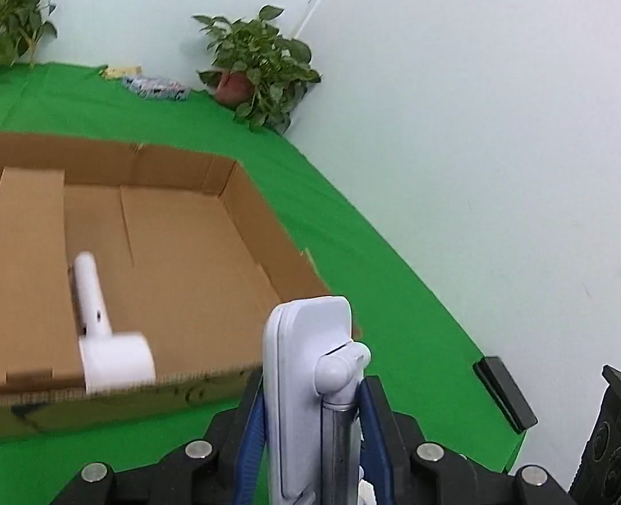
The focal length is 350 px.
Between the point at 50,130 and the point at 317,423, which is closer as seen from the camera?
the point at 317,423

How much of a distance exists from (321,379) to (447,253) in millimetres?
695

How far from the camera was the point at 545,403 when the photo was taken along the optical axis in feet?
1.784

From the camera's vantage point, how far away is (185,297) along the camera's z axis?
0.355 metres

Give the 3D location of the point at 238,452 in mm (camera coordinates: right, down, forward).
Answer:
(-18, 48, 73)

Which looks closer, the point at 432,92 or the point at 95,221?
the point at 95,221

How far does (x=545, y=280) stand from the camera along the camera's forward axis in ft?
1.881

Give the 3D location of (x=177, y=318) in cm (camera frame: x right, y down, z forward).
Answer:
(-13.2, 6.4, 32.7)

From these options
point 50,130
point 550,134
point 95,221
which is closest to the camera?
point 95,221

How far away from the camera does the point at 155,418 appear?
23.7 centimetres

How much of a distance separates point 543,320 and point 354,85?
30.95 inches

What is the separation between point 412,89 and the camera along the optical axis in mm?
798

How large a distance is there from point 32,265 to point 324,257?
45.3 cm

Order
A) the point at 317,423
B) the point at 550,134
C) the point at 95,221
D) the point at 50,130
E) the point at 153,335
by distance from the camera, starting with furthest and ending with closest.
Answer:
the point at 550,134, the point at 50,130, the point at 95,221, the point at 153,335, the point at 317,423

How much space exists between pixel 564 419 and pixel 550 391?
0.071m

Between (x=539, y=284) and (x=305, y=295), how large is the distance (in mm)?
485

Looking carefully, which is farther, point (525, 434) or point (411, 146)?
point (411, 146)

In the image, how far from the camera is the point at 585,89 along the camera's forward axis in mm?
484

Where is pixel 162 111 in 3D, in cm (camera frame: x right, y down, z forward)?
(-36.7, -35.9, 77.4)

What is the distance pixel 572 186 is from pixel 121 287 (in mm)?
743

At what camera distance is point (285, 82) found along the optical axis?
1014 millimetres

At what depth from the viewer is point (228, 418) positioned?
90 mm

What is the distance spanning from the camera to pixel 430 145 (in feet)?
2.517
